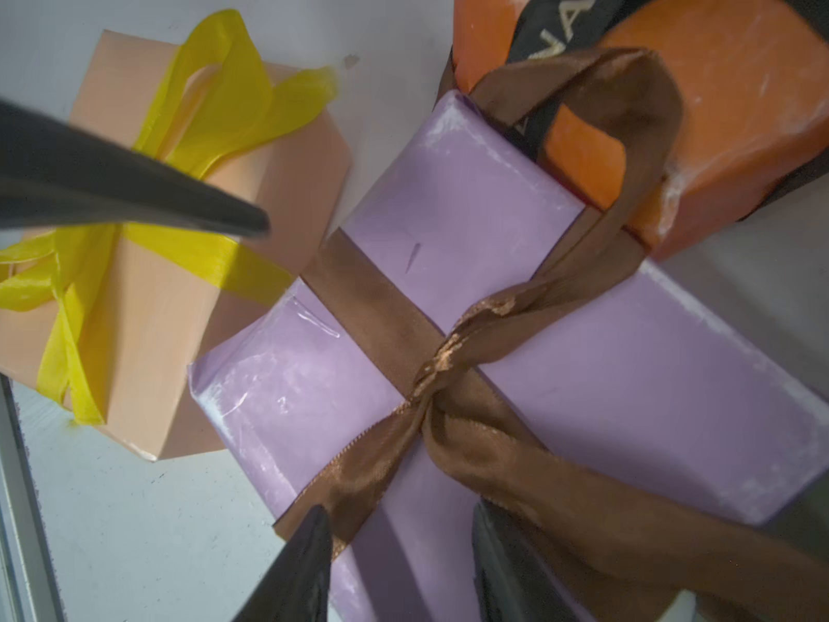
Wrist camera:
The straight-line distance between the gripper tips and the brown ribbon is 65 mm.
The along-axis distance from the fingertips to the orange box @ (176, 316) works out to 72 mm.
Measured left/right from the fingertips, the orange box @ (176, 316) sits 85 mm to the left.
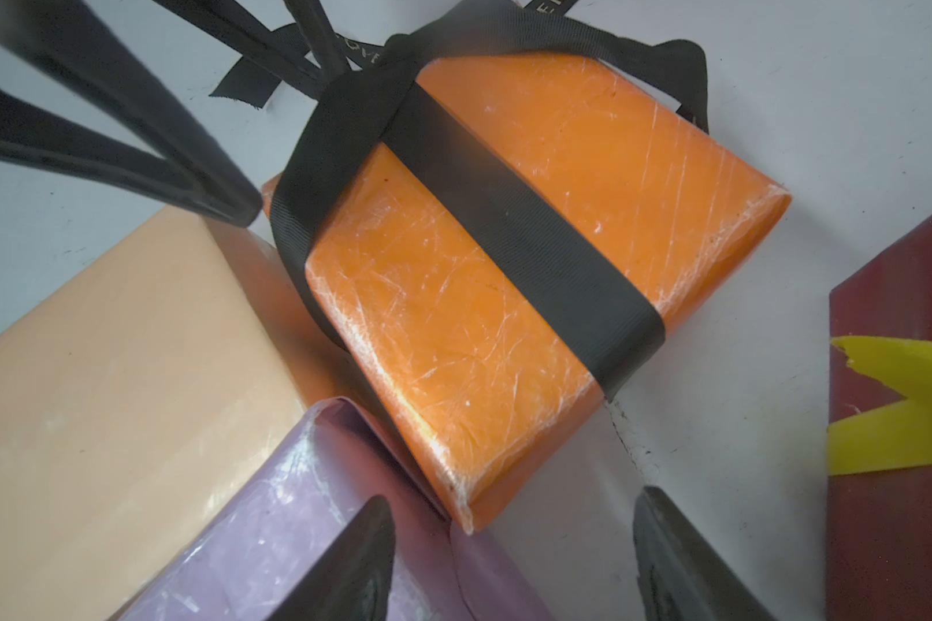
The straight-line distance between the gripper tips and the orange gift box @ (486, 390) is 29 mm.
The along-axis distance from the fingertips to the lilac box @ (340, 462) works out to 21 mm.
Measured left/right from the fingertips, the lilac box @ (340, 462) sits 43 mm to the left.
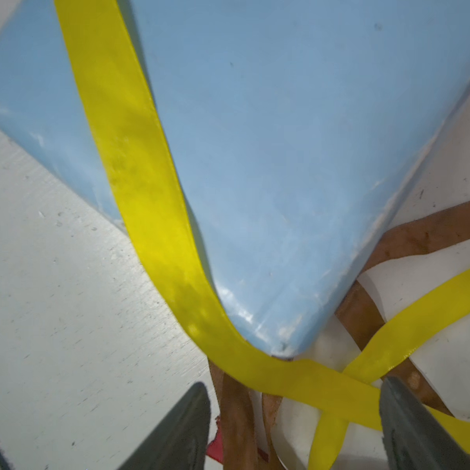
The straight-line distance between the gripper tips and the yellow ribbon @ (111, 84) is 113 mm.
